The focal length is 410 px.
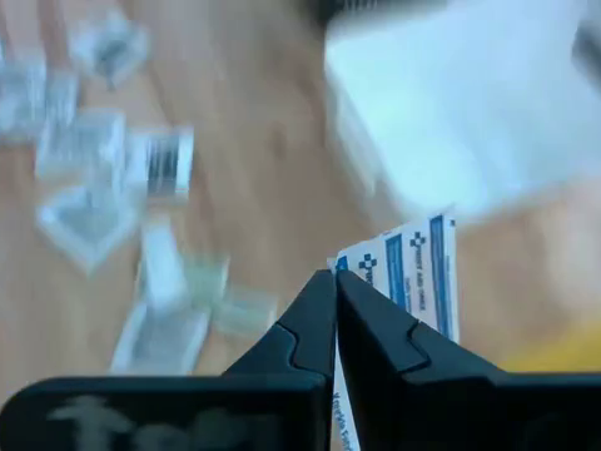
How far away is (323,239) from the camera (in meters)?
0.289

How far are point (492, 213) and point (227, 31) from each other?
10.44 inches

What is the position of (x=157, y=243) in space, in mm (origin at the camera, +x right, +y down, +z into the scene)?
(-98, 12, 280)

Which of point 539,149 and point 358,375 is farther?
point 539,149

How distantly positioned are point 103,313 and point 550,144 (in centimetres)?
34.9

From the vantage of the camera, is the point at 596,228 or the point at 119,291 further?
the point at 596,228

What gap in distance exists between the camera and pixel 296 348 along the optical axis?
2.56 inches

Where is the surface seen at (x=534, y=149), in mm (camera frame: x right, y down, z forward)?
(183, -59, 315)

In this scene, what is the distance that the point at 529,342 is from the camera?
0.883ft

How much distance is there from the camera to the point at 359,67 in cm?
28.0

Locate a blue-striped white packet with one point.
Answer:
[413, 278]

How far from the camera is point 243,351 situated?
0.853ft

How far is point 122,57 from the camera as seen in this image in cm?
33.7

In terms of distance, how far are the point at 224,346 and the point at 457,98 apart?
0.263 m

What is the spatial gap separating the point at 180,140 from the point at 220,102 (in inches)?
1.84

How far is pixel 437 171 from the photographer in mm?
306

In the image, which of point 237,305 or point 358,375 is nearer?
point 358,375

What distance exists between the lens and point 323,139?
317 millimetres
